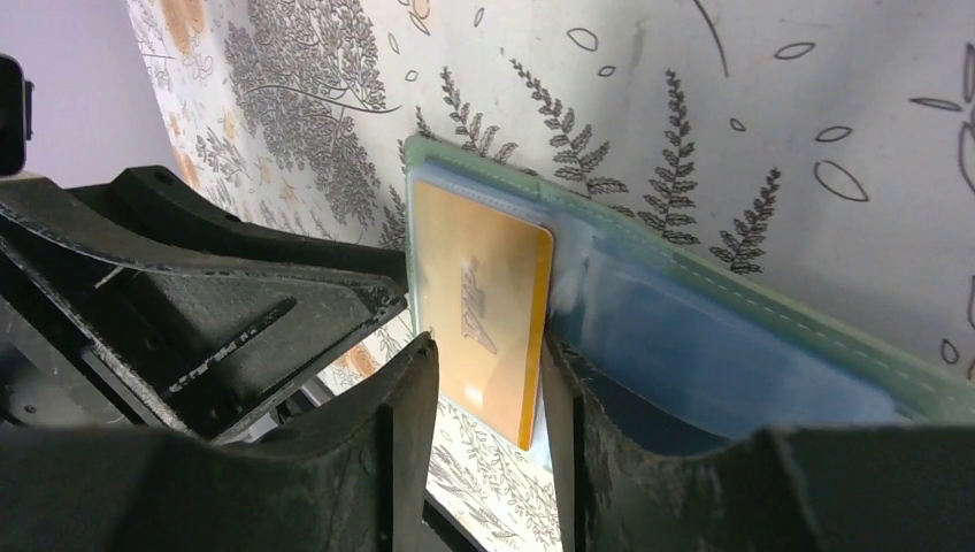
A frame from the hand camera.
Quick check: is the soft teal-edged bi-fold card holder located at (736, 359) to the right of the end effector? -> yes
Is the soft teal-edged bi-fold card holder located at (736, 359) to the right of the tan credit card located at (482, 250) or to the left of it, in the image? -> right
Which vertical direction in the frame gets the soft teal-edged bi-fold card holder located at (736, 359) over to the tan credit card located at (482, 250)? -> up
